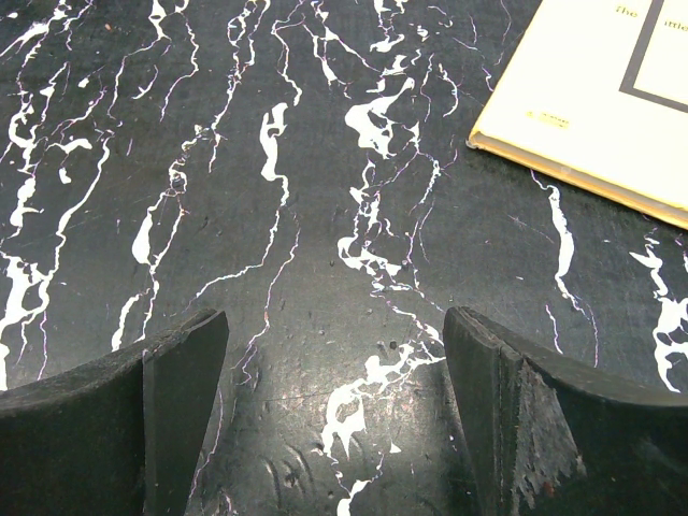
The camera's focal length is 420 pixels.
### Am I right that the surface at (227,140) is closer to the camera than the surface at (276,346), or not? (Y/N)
N

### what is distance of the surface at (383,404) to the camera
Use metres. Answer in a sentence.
It's about 0.167 meters away.

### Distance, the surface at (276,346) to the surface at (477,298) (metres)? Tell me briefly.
roughly 0.089 meters

